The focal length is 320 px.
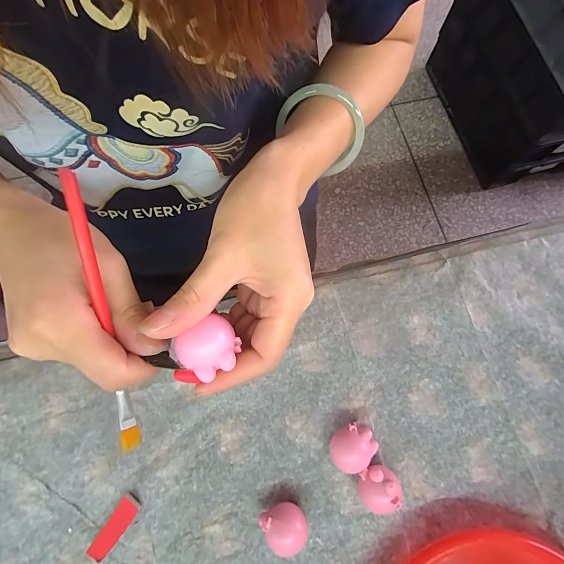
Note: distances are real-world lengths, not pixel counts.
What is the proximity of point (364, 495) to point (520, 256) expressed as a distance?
23.7cm

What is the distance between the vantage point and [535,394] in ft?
0.832

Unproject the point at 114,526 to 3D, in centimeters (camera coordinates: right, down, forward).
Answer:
(-11.9, 17.3, 22.5)

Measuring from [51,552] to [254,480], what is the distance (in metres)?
0.148

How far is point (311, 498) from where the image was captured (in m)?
0.235

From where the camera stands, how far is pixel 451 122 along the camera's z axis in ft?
4.122

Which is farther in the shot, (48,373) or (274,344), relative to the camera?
(48,373)

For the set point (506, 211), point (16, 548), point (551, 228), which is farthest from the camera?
point (506, 211)

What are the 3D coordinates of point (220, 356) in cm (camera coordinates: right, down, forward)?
(-2.9, 3.5, 14.8)

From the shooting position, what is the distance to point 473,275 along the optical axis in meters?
0.273

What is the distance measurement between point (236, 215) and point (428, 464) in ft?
0.768

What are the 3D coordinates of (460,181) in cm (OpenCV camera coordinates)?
(67.0, -37.9, 119.2)

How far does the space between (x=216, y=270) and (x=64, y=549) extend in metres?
0.242

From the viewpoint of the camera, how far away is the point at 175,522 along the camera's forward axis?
9.06 inches

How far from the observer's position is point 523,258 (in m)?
0.279

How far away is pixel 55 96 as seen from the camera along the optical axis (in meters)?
0.152

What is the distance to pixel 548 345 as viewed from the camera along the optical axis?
0.859 ft

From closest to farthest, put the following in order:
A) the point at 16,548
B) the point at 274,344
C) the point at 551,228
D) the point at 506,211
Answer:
the point at 274,344 < the point at 16,548 < the point at 551,228 < the point at 506,211

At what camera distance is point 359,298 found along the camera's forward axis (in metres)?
0.268

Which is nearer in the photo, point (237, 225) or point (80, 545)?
point (237, 225)

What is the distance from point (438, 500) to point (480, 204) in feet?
3.928

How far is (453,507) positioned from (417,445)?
4.8cm
